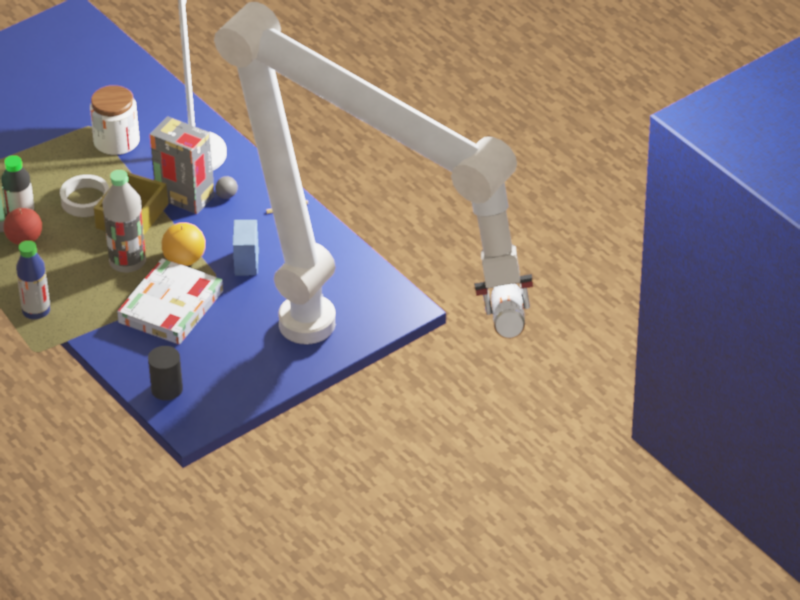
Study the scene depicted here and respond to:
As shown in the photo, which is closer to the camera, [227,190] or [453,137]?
[453,137]

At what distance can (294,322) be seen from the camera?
5188 mm

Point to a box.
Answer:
(183, 163)

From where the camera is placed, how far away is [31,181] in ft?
18.14

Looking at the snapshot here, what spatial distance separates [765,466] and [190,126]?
53.53 inches

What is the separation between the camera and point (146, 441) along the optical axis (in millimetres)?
6209

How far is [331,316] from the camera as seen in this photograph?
204.65 inches

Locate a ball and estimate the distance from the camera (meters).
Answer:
(226, 187), 5.455 meters

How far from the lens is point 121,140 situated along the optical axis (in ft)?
18.22

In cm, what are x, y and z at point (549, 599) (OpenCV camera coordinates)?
(30.3, 60.7, 587.2)

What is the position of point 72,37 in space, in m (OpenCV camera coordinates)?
(-0.661, -0.530, 5.849)

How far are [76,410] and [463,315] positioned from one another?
890 millimetres

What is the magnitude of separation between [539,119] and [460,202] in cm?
35.5

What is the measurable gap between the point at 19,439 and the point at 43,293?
1059 millimetres

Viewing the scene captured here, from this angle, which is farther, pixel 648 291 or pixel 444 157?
pixel 648 291

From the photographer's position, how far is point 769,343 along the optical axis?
5.59 m

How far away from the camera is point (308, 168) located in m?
6.85

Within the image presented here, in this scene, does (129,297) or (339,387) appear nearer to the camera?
(129,297)

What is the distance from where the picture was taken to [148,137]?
561.9cm
